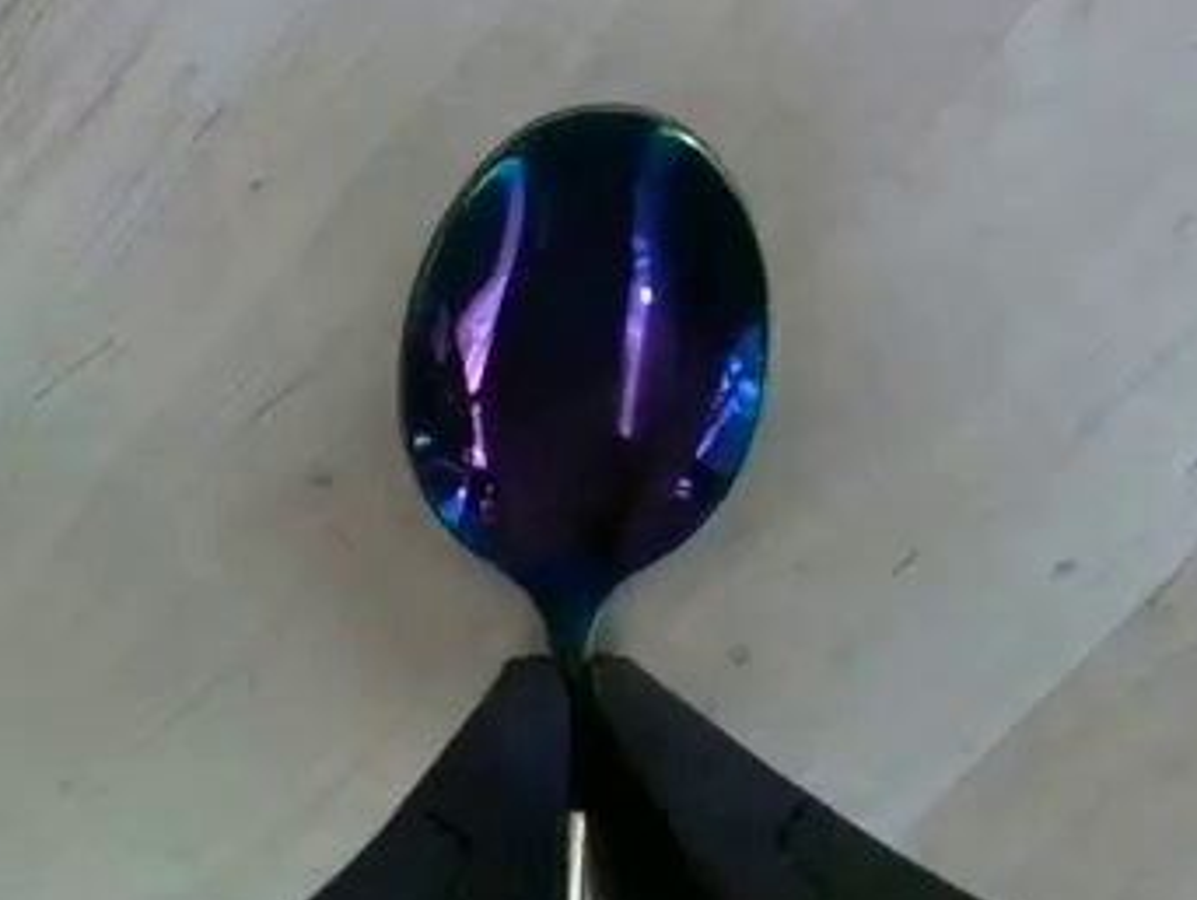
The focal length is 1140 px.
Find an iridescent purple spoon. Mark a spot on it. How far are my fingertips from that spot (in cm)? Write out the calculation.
Where the fingertips would meet: pixel (559, 697), depth ≈ 11.0 cm
Iridescent purple spoon: pixel (589, 316), depth ≈ 9.3 cm
Forward = object depth - fingertip depth = 9.3 - 11.0 = -1.7 cm
Right of the fingertips ≈ 0.1 cm
Down from the fingertips ≈ -3.4 cm
Total distance = √(forward² + right² + down²) = √((-1.7)² + 0.1² + (-3.4)²) = 3.8 cm
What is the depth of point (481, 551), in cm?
9.8
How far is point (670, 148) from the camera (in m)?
0.090
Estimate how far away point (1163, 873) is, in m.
0.110
